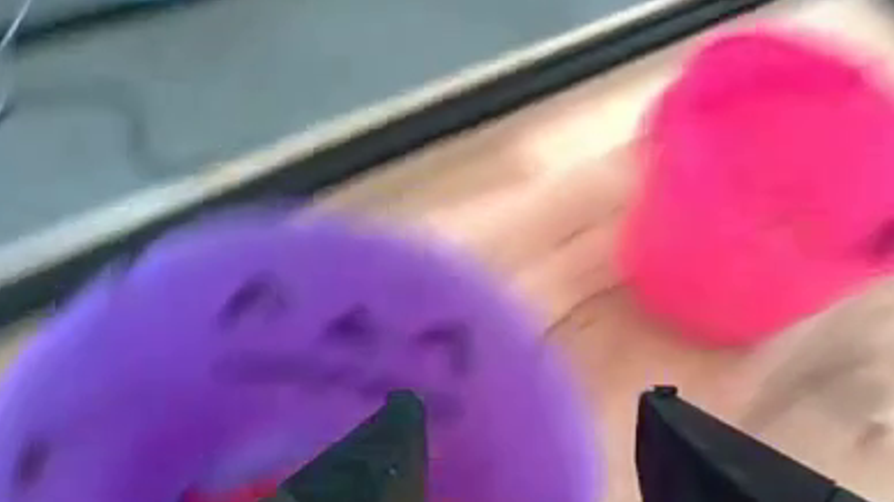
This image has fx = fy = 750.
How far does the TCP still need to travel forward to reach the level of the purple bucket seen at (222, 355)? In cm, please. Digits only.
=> 16.5
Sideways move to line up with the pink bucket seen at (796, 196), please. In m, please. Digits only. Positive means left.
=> -0.180
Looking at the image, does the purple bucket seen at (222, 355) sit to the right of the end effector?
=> No
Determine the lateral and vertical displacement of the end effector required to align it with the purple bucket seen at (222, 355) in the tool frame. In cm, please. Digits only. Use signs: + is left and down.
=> [10.5, 6.6]
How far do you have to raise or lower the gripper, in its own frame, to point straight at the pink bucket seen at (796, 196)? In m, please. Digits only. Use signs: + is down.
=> 0.040
